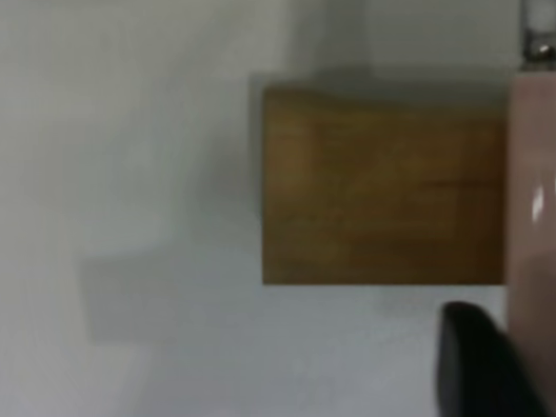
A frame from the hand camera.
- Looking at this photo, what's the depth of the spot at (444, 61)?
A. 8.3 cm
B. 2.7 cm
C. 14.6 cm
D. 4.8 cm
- C
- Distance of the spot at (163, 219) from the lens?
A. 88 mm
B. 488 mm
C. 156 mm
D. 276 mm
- C
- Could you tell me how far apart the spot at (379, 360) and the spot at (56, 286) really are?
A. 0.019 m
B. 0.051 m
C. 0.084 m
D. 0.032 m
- C
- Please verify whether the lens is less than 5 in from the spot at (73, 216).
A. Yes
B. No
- B
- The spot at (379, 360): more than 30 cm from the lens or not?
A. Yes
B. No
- B
